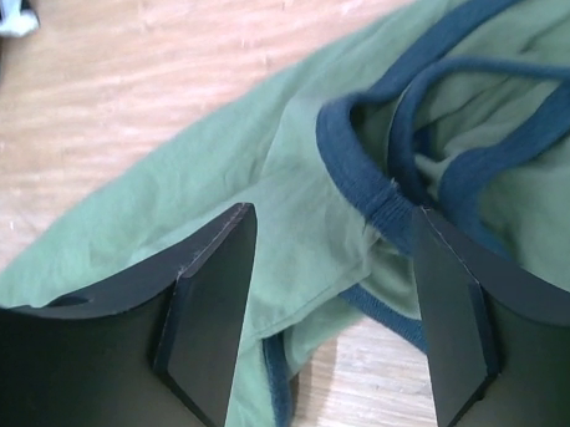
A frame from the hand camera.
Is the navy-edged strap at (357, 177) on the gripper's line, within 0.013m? No
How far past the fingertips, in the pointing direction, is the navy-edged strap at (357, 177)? About 0.036m
